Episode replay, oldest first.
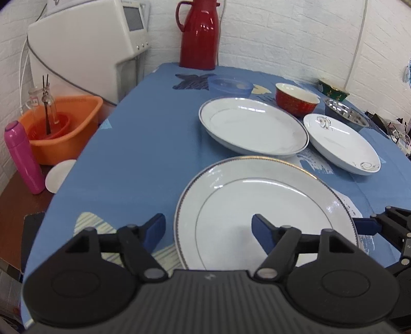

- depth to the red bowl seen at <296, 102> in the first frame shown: 34.6 centimeters
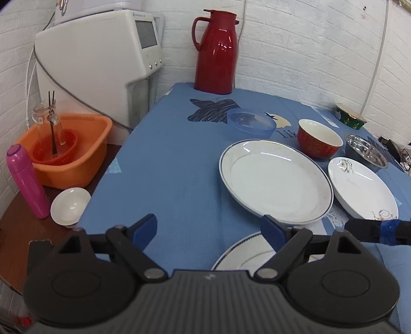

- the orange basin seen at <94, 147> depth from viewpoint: 42.1 centimeters
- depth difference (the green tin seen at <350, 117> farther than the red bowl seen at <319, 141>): 26.8 centimeters
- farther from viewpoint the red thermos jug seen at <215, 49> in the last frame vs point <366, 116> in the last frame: point <366, 116> in the last frame
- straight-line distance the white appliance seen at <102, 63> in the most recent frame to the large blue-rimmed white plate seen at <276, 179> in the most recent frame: 54.5 centimeters
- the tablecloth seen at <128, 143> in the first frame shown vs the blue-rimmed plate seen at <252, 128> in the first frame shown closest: the tablecloth
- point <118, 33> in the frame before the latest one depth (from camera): 42.4 centimeters
